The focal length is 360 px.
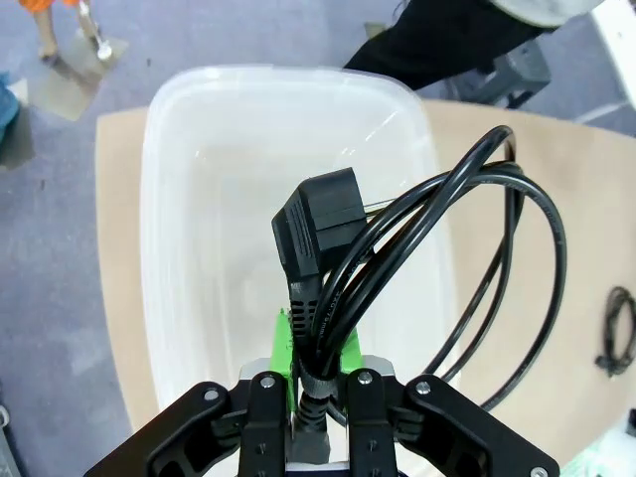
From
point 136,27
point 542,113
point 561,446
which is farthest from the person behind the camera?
point 542,113

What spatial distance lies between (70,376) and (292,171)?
1.20 meters

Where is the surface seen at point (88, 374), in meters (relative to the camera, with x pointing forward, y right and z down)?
(1.034, -0.794, 0.447)

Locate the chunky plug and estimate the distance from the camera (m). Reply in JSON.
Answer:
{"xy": [318, 230], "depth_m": 0.123}

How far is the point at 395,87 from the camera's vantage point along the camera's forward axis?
0.26m

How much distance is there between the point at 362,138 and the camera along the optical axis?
325mm

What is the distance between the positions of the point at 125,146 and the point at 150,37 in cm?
125.3

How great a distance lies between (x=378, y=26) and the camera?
1453mm

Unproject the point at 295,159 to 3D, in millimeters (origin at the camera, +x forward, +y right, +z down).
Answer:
(351, -20, -86)

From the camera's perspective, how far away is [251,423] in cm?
8.7

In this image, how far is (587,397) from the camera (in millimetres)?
452

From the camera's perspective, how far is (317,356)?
0.13 m

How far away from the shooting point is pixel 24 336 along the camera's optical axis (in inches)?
38.49

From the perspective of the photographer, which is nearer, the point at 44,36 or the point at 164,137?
the point at 164,137

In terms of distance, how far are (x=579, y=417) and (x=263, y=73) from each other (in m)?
0.67

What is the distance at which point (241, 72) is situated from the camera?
0.770 ft

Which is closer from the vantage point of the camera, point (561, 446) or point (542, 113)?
point (561, 446)

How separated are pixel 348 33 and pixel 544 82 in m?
0.87

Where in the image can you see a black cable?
(508, 244)
